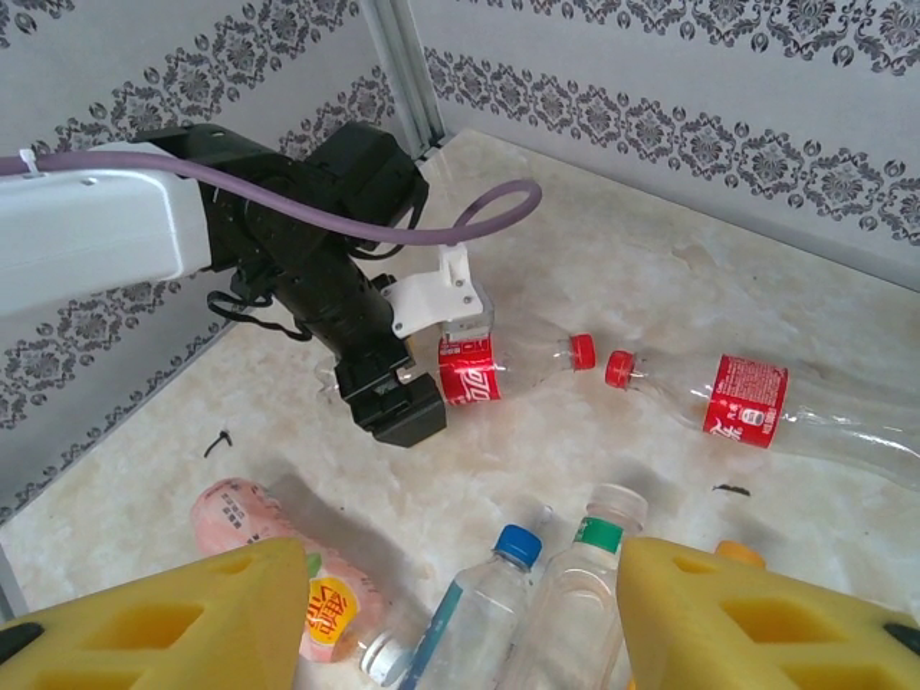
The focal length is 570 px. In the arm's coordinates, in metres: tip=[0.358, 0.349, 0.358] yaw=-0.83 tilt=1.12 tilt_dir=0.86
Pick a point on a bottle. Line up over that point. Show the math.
Bottle: pixel (462, 653)
Going straight down, the gripper lands: below the image
Gap right in the image: about -0.074 m
Gap up in the image: about 0.036 m
Image right, in the arm's axes = (cos(yaw), sin(yaw)) = (cos(-0.83), sin(-0.83)) = (0.675, -0.738)
Image up, in the arm's axes = (-sin(yaw), cos(yaw)) = (0.738, 0.675)
Move = gap right * image right + gap up * image up = -0.074 * (0.675, -0.738) + 0.036 * (0.738, 0.675) = (-0.023, 0.079) m
Goal = tip + move = (0.358, 0.349) + (-0.023, 0.079) = (0.335, 0.428) m
Distance to move = sqrt((-0.023)^2 + 0.079^2) = 0.082 m
Lined up before moving (within 0.02 m)? 0.082 >= 0.02, so no
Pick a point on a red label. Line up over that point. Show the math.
Red label: pixel (749, 388)
Going straight down, the gripper lands: below the image
Gap right in the image: about 0.142 m
Gap up in the image: about 0.189 m
Image right, in the arm's axes = (cos(yaw), sin(yaw)) = (cos(-0.83), sin(-0.83)) = (0.675, -0.738)
Image up, in the arm's axes = (-sin(yaw), cos(yaw)) = (0.738, 0.675)
Move = gap right * image right + gap up * image up = 0.142 * (0.675, -0.738) + 0.189 * (0.738, 0.675) = (0.235, 0.023) m
Goal = tip + move = (0.358, 0.349) + (0.235, 0.023) = (0.593, 0.372) m
Distance to move = sqrt(0.235^2 + 0.023^2) = 0.236 m
Lined up before moving (within 0.02 m)? 0.236 >= 0.02, so no
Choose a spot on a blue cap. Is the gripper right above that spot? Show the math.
Blue cap: pixel (519, 542)
Going straight down, the gripper lands: below the image
Gap right in the image: about -0.032 m
Gap up in the image: about 0.103 m
Image right, in the arm's axes = (cos(yaw), sin(yaw)) = (cos(-0.83), sin(-0.83)) = (0.675, -0.738)
Image up, in the arm's axes = (-sin(yaw), cos(yaw)) = (0.738, 0.675)
Move = gap right * image right + gap up * image up = -0.032 * (0.675, -0.738) + 0.103 * (0.738, 0.675) = (0.054, 0.093) m
Goal = tip + move = (0.358, 0.349) + (0.054, 0.093) = (0.412, 0.442) m
Distance to move = sqrt(0.054^2 + 0.093^2) = 0.108 m
Lined up (within 0.02 m)? 0.108 >= 0.02, so no
